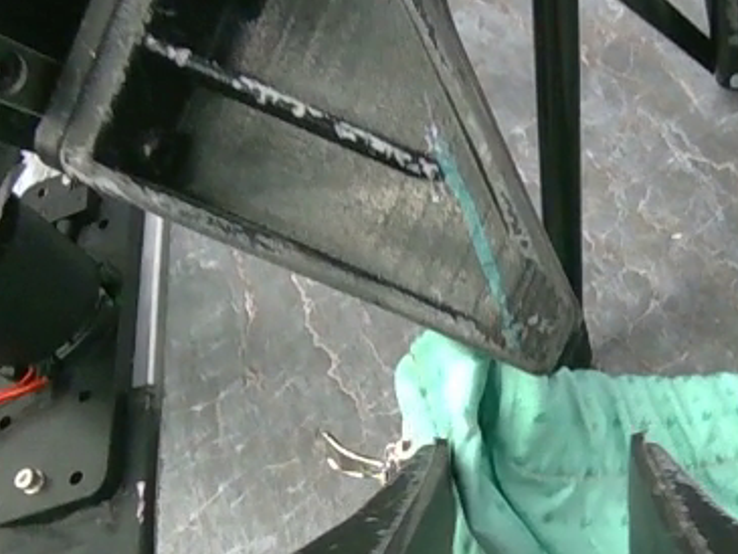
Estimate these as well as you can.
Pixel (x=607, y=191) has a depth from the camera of 36.2 centimeters.
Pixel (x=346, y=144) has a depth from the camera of 15.1 centimeters.
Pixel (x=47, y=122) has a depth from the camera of 15.2 centimeters.
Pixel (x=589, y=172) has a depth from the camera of 37.2 centimeters.
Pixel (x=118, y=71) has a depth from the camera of 14.8 centimeters.
